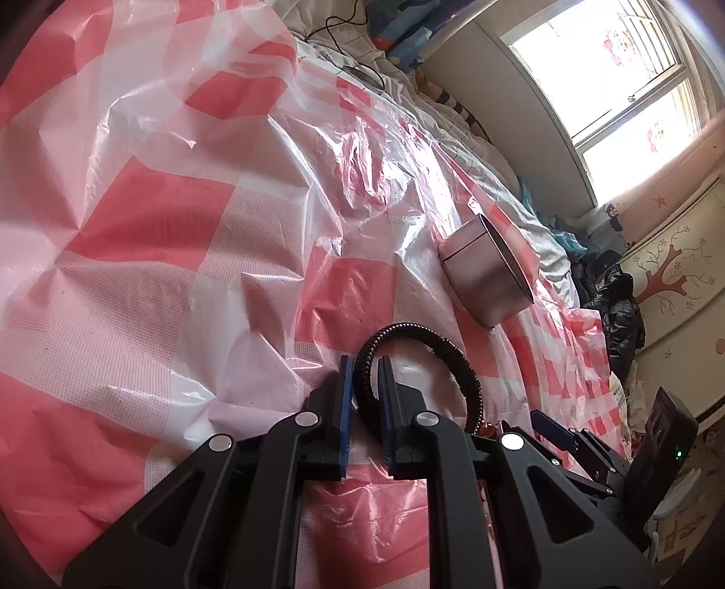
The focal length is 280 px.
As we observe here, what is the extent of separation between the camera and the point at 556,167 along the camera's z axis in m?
1.065

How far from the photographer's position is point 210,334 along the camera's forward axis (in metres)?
0.078

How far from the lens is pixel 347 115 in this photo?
221 mm

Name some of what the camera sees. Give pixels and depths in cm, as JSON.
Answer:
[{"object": "pink-and-white checked plastic sheet", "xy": [181, 227], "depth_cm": 8.6}]

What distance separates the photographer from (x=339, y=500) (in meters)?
0.082

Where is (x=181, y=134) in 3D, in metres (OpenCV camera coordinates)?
(-0.090, -0.081, 0.102)

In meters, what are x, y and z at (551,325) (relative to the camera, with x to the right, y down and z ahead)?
(0.356, 0.054, 0.431)

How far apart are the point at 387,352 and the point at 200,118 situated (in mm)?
165

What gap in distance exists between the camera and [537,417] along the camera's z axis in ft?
0.675

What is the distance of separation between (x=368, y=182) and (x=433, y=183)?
17.3 centimetres

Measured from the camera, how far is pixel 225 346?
81 millimetres

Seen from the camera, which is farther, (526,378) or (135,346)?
(526,378)

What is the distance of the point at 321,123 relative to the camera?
179 mm

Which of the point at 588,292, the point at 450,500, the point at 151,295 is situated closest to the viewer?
the point at 450,500

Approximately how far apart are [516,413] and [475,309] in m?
0.101

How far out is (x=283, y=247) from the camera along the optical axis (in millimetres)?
114

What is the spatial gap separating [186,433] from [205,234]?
2.73 inches

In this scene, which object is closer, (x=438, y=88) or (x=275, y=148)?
(x=275, y=148)
